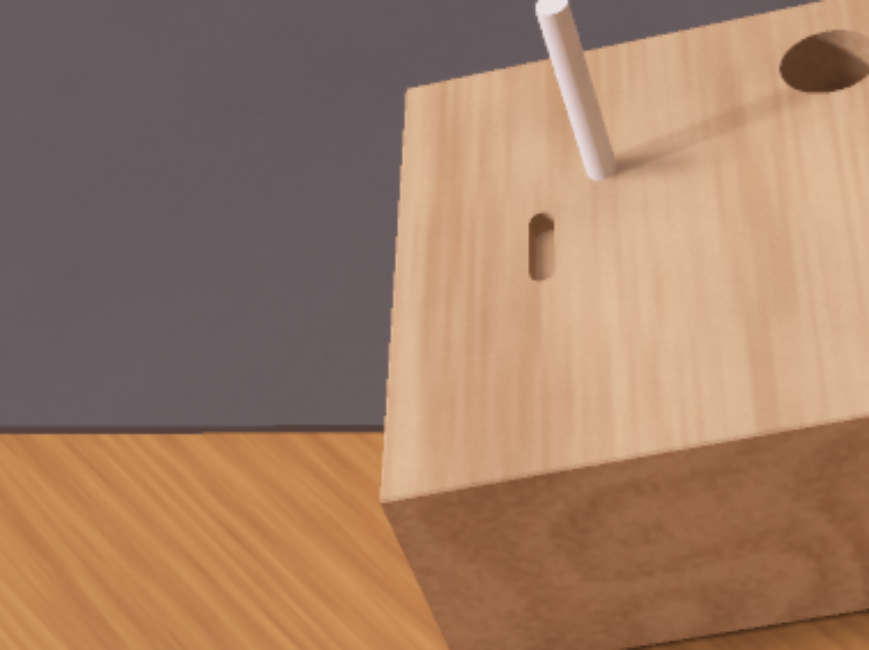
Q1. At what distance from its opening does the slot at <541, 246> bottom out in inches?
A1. 0.2

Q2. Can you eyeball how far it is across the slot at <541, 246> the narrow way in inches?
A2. 0.2

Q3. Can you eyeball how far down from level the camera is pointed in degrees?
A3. 41

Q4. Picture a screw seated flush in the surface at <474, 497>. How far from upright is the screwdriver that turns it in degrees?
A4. 88

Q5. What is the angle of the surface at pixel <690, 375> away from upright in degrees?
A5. 90

